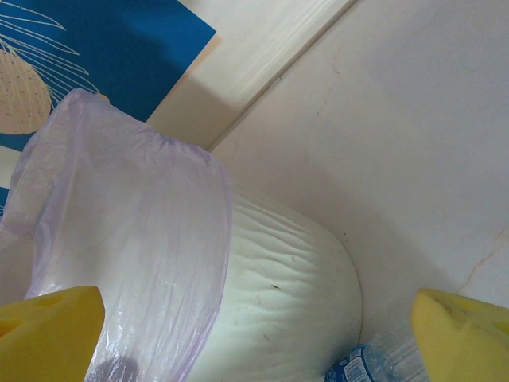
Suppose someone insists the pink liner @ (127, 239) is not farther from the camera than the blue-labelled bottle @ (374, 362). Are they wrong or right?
Right
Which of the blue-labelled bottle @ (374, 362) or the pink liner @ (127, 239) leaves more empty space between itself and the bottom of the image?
The pink liner
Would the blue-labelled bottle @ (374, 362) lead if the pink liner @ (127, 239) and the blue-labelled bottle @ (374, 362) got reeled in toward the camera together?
No
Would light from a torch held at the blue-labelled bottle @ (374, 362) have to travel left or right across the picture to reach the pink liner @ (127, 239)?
Left
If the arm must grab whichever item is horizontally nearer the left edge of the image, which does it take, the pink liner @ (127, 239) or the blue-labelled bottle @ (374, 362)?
The pink liner
